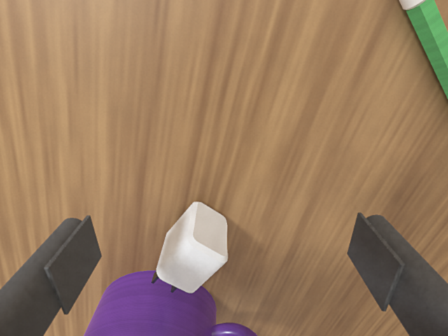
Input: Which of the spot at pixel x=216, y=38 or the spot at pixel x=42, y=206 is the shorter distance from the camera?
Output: the spot at pixel x=216, y=38
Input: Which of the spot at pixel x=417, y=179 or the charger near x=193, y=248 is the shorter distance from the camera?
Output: the charger near x=193, y=248
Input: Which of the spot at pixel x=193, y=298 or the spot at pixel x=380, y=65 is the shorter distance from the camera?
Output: the spot at pixel x=380, y=65
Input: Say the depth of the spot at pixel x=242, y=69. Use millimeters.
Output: 114 millimetres
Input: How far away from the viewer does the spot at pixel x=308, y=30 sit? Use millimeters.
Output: 107 millimetres
